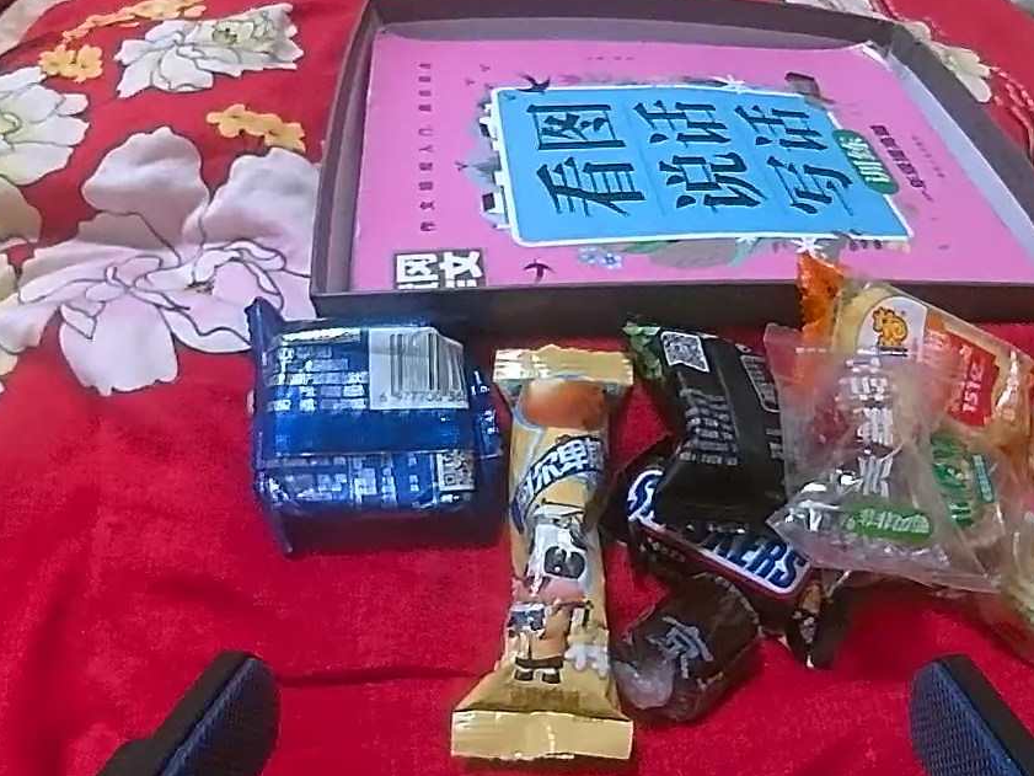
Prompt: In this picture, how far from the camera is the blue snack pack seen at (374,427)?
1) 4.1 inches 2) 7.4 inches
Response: 2) 7.4 inches

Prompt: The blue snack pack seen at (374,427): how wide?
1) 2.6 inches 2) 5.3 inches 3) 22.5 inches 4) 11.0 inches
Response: 1) 2.6 inches

